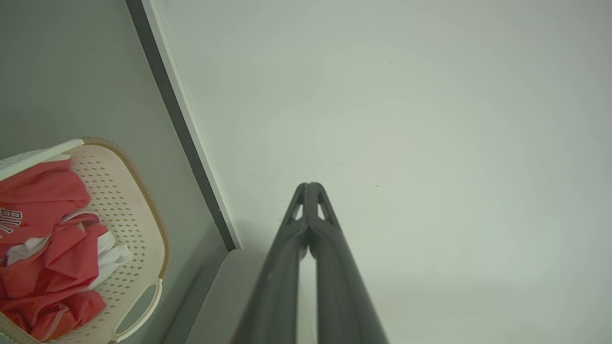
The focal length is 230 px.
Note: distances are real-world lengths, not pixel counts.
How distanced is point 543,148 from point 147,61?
3.401 ft

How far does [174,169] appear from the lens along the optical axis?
66.7cm

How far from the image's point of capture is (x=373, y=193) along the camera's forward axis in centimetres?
70.9

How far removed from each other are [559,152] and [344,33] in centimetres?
61.8

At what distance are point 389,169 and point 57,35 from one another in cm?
76.0

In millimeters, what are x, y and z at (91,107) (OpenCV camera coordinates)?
(-421, -147, 435)

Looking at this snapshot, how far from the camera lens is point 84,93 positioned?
0.422 metres

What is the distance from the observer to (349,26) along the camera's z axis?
516 mm

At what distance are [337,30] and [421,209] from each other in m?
0.539

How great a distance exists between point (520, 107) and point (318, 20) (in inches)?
20.42

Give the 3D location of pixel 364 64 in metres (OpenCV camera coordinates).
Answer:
(0.138, -0.282, 0.550)

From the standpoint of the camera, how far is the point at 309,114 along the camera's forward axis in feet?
2.027

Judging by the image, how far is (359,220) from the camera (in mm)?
761

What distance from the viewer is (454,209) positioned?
68.3cm

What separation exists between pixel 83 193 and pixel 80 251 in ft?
0.309

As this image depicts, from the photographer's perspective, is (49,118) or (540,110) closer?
(49,118)

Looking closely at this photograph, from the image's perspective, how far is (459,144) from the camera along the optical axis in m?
0.588

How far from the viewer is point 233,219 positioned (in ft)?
2.655

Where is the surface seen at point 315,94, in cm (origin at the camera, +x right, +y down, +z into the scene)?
(2.3, -22.5, 59.2)

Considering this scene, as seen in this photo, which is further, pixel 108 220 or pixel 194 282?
pixel 194 282

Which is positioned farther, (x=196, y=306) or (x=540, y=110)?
(x=196, y=306)

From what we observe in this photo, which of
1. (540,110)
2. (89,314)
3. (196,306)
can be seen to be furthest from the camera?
(196,306)

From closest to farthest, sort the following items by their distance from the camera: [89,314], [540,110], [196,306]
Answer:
[89,314]
[540,110]
[196,306]
